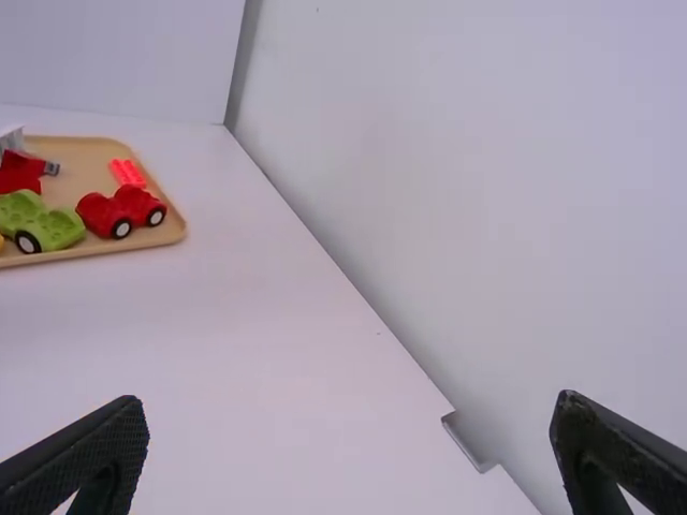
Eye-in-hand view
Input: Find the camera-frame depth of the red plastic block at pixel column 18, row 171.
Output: 495 mm
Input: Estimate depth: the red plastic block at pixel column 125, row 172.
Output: 588 mm
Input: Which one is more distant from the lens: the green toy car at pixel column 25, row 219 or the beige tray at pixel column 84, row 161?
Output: the beige tray
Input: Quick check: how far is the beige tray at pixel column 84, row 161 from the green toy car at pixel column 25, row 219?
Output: 190 mm
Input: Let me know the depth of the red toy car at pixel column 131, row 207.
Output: 508 mm
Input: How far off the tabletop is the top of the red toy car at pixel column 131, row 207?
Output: 34 mm
